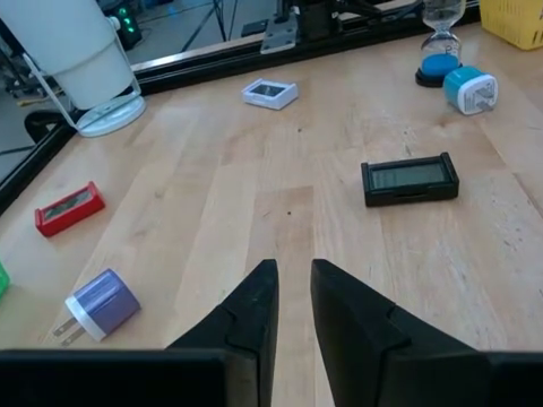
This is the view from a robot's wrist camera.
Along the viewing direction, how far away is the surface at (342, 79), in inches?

17.1

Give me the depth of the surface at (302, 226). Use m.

0.269

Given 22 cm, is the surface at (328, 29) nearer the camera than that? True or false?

False

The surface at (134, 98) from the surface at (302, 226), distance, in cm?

36.6

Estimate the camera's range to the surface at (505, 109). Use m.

0.318

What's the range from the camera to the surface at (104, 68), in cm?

45.9

